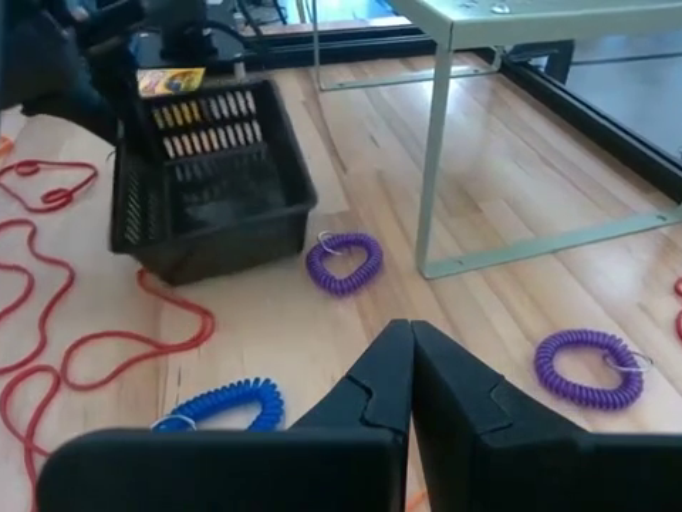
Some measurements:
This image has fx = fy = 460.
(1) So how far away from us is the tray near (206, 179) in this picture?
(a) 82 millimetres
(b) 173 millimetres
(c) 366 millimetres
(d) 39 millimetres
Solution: c
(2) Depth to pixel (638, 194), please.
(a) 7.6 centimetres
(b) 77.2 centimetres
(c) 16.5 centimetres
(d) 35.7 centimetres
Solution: d
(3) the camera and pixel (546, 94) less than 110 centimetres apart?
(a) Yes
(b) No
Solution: a
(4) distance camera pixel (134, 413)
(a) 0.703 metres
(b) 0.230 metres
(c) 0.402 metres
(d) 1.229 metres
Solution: b
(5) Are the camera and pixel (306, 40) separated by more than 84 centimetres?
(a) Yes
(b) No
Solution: b
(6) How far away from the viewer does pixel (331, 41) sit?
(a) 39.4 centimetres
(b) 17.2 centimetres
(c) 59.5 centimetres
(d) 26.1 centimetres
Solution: c
